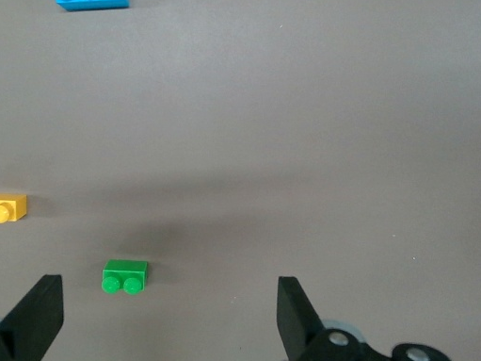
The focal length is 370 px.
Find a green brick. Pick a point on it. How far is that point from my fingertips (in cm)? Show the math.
Where the fingertips would meet: pixel (172, 284), depth ≈ 16.4 cm
Green brick: pixel (121, 274), depth ≈ 54.2 cm
Ahead = object depth - fingertip depth = 54.2 - 16.4 = 37.8 cm
Right of the fingertips ≈ -9.9 cm
Down from the fingertips ≈ 12.9 cm
Distance = √(ahead² + right² + down²) = √(37.8² + (-9.9)² + 12.9²) = 41.1 cm
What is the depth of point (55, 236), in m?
0.57
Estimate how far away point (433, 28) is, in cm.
55.0
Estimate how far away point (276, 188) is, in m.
0.57
